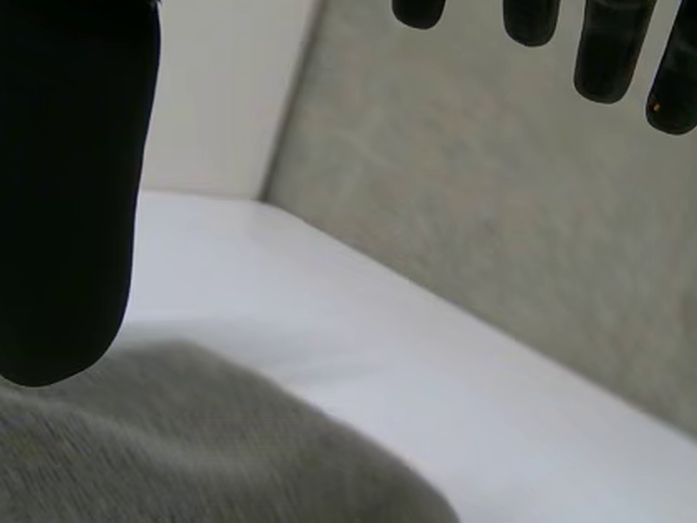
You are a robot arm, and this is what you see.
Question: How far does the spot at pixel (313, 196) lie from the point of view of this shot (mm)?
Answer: Somewhere near 906 mm.

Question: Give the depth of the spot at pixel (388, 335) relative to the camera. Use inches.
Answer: Looks like 23.6 in.

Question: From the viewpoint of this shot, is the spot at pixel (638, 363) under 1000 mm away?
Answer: yes

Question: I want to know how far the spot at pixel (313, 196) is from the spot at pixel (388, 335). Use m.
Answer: Somewhere around 0.354 m.

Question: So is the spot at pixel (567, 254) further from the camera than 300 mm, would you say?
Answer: yes

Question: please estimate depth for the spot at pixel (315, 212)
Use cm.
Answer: Close to 90.2 cm.

